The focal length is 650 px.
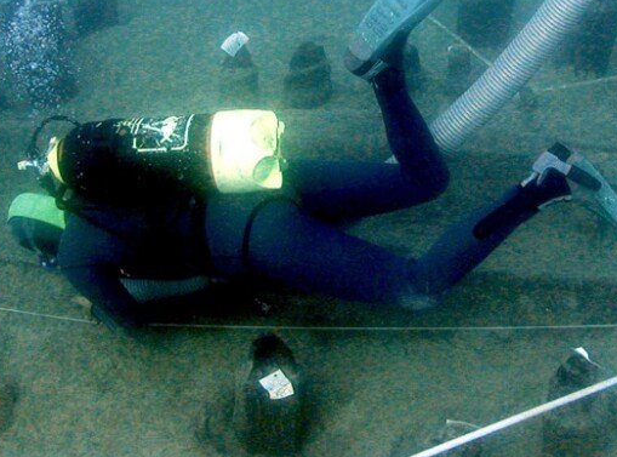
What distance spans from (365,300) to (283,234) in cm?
51

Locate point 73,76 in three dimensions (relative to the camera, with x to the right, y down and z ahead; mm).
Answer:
(-2232, -1463, 6211)

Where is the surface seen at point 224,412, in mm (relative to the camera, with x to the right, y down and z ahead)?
(-437, 972, 3623)

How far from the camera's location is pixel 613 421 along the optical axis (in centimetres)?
325

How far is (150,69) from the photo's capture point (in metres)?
6.27

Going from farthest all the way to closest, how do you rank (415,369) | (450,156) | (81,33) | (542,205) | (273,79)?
(81,33) > (273,79) > (450,156) > (415,369) > (542,205)

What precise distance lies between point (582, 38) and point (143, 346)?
420 cm

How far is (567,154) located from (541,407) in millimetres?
1180

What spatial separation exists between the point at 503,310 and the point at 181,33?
4648 millimetres

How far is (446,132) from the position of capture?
4266 millimetres

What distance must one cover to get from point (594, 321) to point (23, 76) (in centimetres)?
570

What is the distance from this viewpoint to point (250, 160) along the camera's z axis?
293 centimetres

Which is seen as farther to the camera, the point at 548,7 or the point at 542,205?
the point at 548,7

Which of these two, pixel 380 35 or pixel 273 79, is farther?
pixel 273 79

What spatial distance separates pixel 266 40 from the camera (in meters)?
6.48

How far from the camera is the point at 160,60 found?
6.40 metres

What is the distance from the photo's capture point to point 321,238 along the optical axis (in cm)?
312

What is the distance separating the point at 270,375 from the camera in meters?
3.15

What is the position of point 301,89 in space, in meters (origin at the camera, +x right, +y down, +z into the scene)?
(-0.05, -1.13, 5.15)

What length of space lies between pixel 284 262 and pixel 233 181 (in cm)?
46

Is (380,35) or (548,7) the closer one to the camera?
(380,35)

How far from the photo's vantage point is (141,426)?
12.1ft

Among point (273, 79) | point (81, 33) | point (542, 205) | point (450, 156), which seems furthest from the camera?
point (81, 33)
